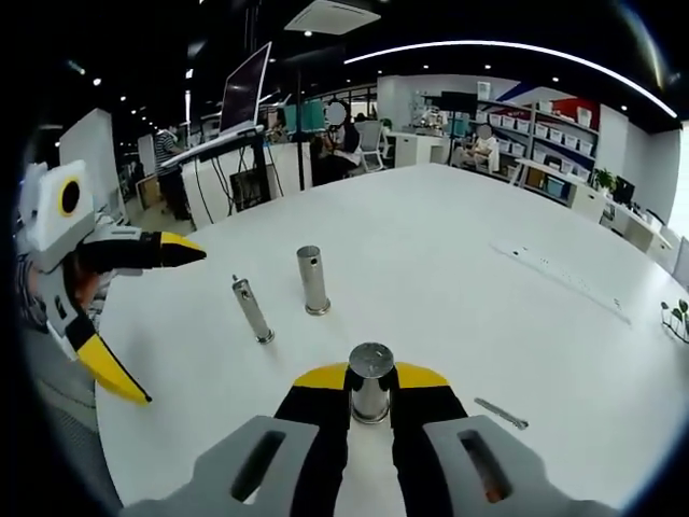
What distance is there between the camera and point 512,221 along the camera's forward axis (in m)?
0.409

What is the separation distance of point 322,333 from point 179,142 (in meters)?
4.595

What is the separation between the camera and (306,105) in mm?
1367

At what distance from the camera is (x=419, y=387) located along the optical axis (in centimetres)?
8.7

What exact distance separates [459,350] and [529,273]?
18.9 centimetres

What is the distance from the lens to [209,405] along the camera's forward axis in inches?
4.96

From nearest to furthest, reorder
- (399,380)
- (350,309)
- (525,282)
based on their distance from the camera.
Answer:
(399,380)
(350,309)
(525,282)

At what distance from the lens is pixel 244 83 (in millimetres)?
430

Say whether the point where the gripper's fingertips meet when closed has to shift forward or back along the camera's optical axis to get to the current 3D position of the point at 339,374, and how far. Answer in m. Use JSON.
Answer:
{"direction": "back", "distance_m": 0.027}

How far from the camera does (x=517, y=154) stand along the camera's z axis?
3.573m

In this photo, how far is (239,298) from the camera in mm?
156

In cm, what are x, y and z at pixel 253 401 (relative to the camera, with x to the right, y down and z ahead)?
(-7.9, 10.4, 13.7)

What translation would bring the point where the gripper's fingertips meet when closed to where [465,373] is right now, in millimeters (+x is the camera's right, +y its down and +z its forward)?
(83, 27, 29)

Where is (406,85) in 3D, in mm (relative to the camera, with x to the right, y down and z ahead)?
(1187, -4371, 4259)

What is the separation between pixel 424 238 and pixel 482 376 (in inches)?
8.93

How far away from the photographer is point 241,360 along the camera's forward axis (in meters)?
0.167

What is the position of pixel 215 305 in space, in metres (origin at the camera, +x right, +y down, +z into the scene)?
(-0.161, 0.047, 0.220)

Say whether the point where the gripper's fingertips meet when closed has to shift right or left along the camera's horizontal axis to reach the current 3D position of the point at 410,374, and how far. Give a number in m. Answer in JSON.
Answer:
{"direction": "right", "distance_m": 0.021}

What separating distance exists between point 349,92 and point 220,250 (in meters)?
6.153

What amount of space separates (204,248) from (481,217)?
531mm

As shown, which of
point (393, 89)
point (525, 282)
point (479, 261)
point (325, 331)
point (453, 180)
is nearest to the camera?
point (325, 331)

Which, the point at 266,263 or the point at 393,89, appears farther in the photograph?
the point at 393,89

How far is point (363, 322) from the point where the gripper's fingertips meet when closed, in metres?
0.081

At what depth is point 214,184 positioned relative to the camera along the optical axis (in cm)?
150.6

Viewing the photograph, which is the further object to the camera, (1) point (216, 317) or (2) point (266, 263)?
(2) point (266, 263)

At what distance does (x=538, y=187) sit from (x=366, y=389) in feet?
16.199
